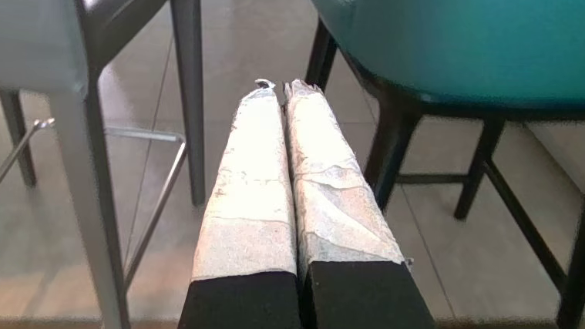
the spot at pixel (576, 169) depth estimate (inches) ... 47
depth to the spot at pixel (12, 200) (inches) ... 41
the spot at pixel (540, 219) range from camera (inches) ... 46
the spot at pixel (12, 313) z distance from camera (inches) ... 33
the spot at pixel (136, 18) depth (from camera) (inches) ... 22
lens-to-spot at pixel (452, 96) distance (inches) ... 18
